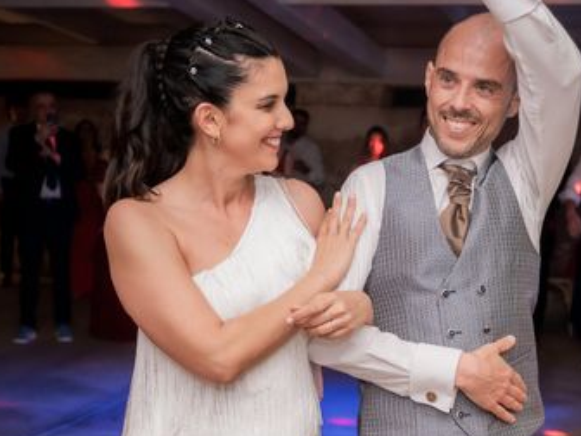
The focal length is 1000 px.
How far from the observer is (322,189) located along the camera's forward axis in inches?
345

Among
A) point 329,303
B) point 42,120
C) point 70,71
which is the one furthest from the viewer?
point 70,71

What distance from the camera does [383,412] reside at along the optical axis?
150 centimetres

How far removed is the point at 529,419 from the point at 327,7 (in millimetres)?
6137

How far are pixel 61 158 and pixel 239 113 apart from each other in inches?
192

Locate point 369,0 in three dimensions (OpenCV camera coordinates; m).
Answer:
(0.49, -1.34, 6.28)

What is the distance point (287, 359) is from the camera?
1489mm

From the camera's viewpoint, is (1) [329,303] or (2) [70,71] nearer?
(1) [329,303]

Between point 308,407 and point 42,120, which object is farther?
point 42,120

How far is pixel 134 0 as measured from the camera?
6.80 m

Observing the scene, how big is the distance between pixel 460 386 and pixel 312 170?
6.58 meters

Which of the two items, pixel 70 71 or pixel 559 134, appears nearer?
pixel 559 134

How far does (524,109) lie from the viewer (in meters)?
1.49

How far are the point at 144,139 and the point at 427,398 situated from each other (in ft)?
1.90

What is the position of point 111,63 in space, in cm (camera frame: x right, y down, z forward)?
(-171, -147, 985)

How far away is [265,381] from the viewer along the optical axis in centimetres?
146

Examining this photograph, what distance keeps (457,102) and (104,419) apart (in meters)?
3.40

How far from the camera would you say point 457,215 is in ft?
4.98

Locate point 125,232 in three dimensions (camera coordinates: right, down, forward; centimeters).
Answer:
(-23, 2, 142)

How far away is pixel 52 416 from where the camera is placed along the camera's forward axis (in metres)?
4.57

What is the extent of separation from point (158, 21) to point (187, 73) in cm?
779

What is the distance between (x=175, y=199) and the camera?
1502 mm

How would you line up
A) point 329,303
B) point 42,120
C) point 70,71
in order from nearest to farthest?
point 329,303 → point 42,120 → point 70,71
